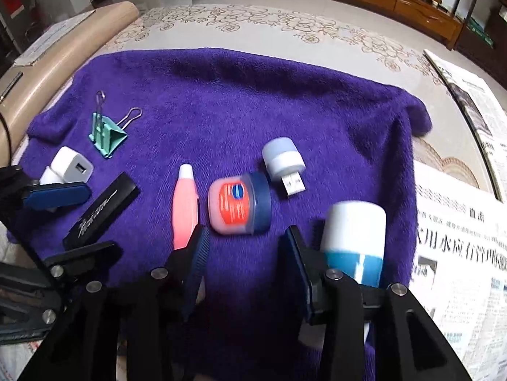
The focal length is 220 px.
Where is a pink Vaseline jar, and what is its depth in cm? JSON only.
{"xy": [238, 205], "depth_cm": 12.2}
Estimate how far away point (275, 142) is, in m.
0.14
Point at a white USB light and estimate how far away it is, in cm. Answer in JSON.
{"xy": [284, 163], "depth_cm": 13.0}
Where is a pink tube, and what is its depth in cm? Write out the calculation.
Location: (185, 206)
Opposite edges: (171, 206), (198, 206)
Apparent size = 198 - 171 = 27 px
True size: about 1.7 cm
Depth = focal length * true size / apparent size = 220 * 1.7 / 27 = 13.9 cm
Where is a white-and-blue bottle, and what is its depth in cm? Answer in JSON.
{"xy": [355, 239], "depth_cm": 9.5}
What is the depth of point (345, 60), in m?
0.22
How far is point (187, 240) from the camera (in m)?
0.12
